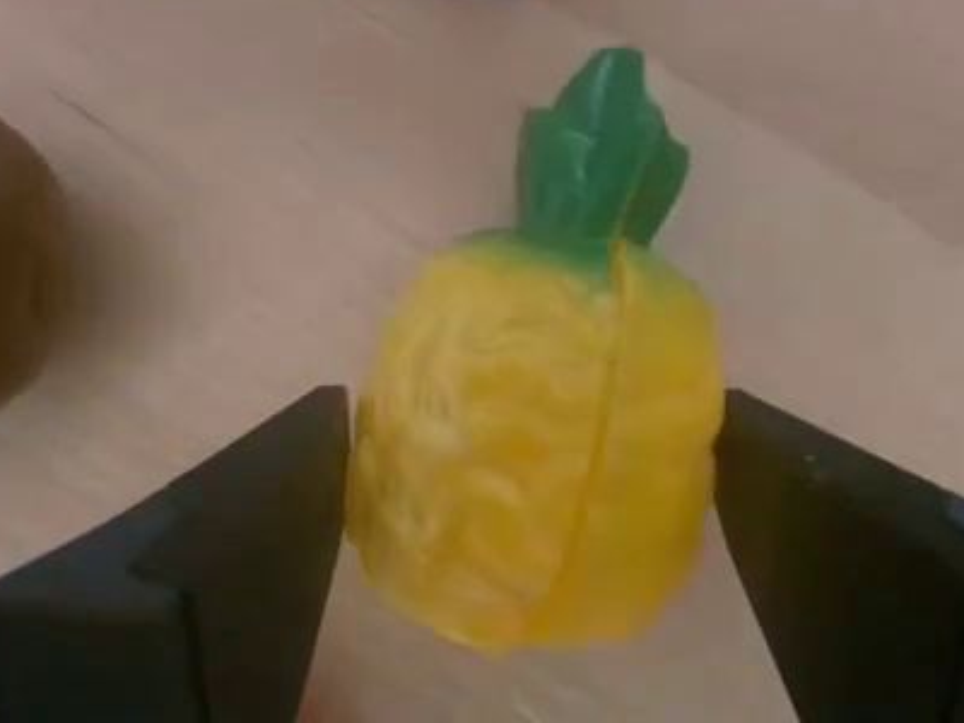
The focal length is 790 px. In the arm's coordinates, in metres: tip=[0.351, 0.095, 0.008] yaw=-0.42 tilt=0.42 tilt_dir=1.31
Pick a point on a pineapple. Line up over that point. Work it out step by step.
Pineapple: pixel (533, 461)
Spot straight below the gripper: (546, 418)
Error right in the picture ~ -0.002 m
Error up in the picture ~ -0.003 m
Picture right, in the arm's axes = (cos(yaw), sin(yaw)) = (cos(-0.42), sin(-0.42)) = (0.913, -0.408)
Picture up, in the arm's axes = (-sin(yaw), cos(yaw)) = (0.408, 0.913)
Move = error right * picture right + error up * picture up = -0.002 * (0.913, -0.408) + (-0.003) * (0.408, 0.913) = (-0.003, -0.002) m
Target = tip + move = (0.351, 0.095) + (-0.003, -0.002) = (0.348, 0.093) m
Distance to move = sqrt((-0.003)**2 + (-0.002)**2) = 0.004 m
Lined up already (within 0.02 m)? 0.004 < 0.02, so yes
